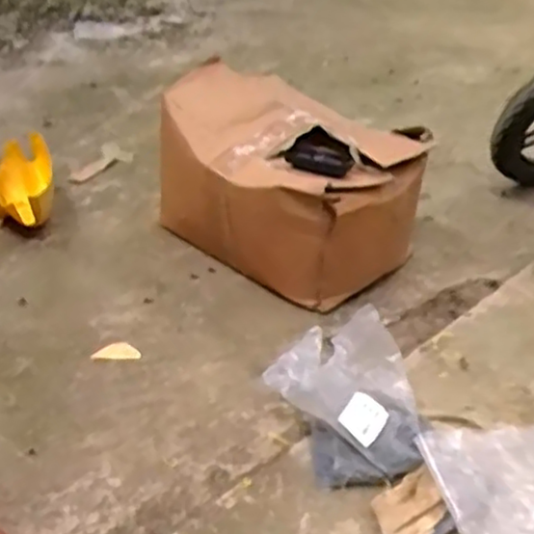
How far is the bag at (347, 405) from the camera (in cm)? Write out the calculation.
Opposite edges: (311, 327), (395, 476)
Physical span: about 22.3 cm
Apparent span = sqrt((395 - 311)^2 + (476 - 327)^2) = 171 px
Focal length: about 710 px
Distance = focal length * physical span / apparent span = 710 * 22.3 / 171 = 92.6 cm
